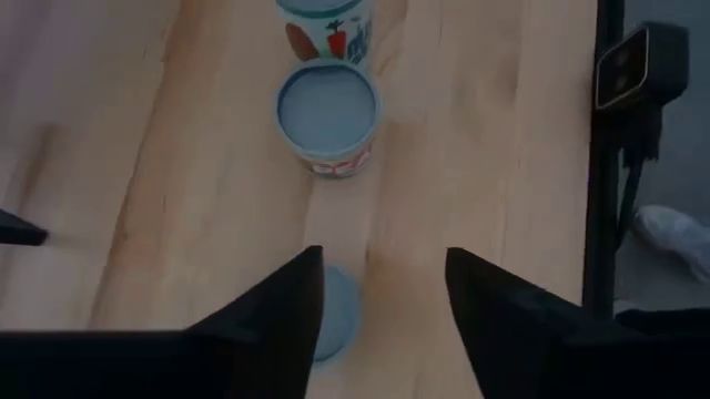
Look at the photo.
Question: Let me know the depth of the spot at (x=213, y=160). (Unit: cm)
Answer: 26.9 cm.

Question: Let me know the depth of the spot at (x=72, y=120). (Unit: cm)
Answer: 28.0 cm.

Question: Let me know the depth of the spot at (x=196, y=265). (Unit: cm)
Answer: 25.5 cm.

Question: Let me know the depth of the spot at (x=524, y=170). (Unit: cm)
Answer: 26.0 cm.

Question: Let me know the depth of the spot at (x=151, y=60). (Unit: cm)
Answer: 28.8 cm.

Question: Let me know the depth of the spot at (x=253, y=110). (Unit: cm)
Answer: 27.7 cm.

